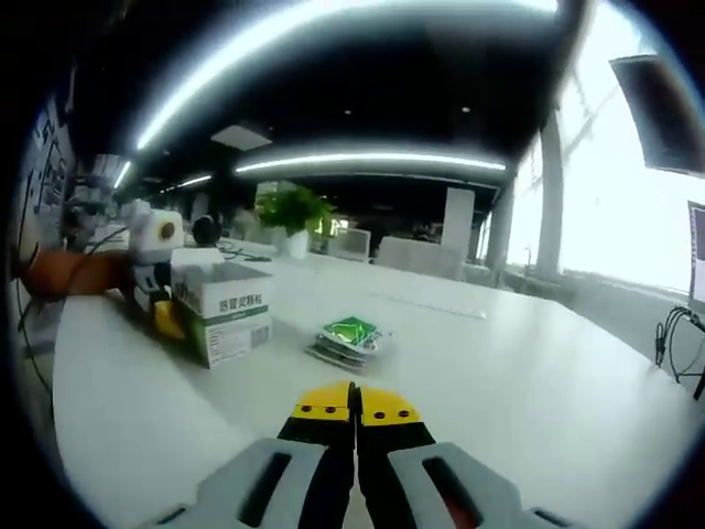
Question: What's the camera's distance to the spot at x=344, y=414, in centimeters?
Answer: 7.6 cm

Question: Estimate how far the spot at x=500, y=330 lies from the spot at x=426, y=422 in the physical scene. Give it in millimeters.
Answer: 306 mm

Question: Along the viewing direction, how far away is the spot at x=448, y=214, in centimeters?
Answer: 418.5 cm

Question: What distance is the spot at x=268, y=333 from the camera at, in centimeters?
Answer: 21.0 cm

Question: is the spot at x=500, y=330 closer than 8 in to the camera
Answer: nope

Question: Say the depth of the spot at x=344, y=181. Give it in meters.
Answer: 4.511 m

